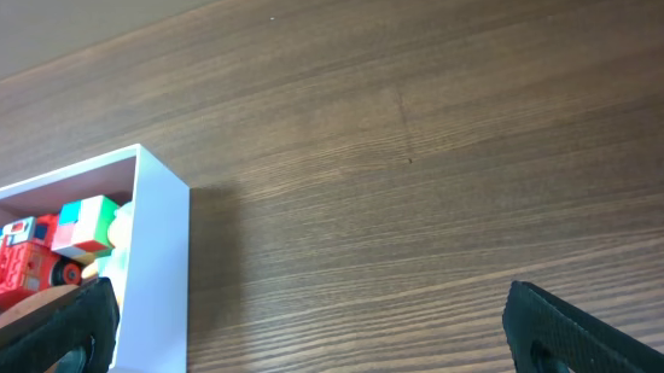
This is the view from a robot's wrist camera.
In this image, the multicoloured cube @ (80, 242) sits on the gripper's left.
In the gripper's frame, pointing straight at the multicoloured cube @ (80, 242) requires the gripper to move down.
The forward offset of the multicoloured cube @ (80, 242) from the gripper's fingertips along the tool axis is 23.3 cm.
